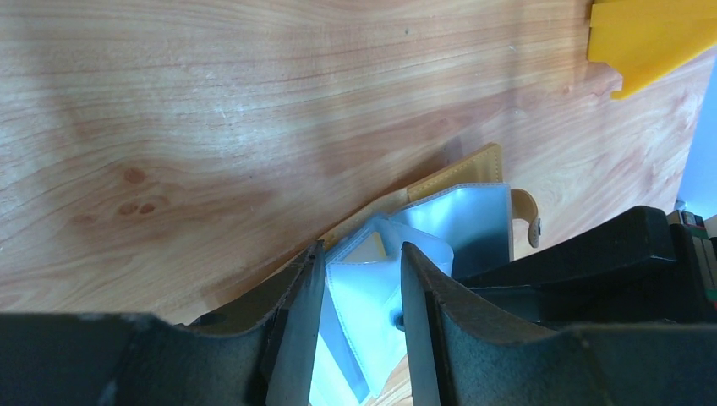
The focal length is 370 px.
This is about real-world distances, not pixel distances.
the point at (62, 46) → the point at (161, 25) length	25 mm
range to the point at (656, 307)	129 mm
range to the point at (62, 46)	94 mm
range to the point at (145, 121)	110 mm
